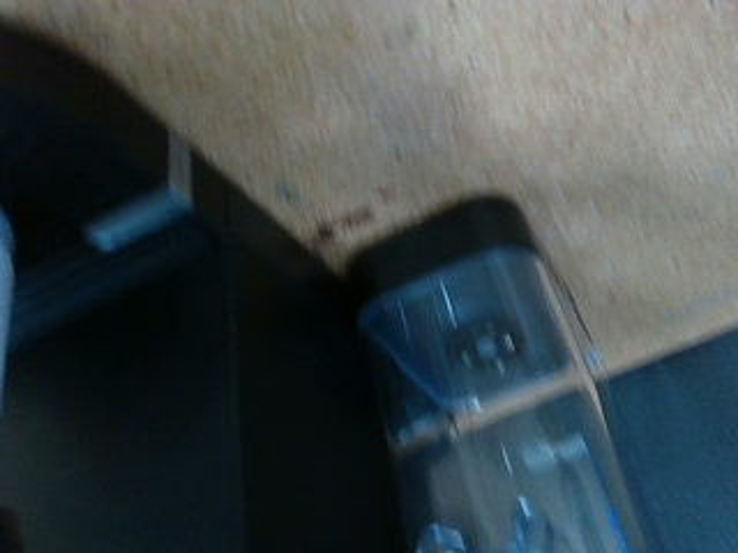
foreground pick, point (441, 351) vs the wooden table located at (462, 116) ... The wooden table located at (462, 116)
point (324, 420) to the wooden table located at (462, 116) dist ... 0.11 meters
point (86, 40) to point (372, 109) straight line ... 0.09 meters
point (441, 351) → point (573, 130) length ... 0.10 meters
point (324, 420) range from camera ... 0.22 meters
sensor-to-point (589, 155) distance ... 0.27 meters
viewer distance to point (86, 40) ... 0.19 meters
